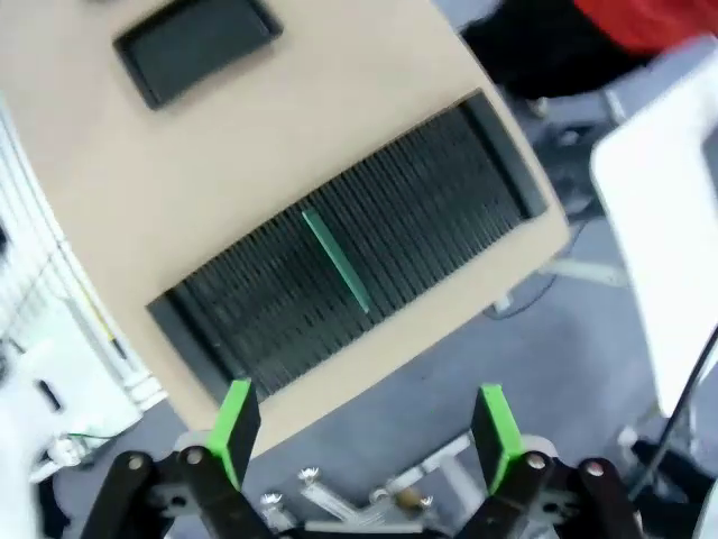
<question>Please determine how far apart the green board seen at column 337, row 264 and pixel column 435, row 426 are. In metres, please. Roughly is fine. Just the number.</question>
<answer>1.28</answer>
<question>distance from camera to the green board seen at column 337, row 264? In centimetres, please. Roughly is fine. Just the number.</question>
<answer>45</answer>
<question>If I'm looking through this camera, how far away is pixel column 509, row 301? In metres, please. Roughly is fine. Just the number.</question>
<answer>1.52</answer>
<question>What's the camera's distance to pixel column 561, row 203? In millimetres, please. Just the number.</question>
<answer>1478</answer>
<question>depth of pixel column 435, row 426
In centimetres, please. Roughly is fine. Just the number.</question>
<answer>152</answer>
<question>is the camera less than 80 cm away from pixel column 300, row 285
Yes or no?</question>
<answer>Yes.</answer>
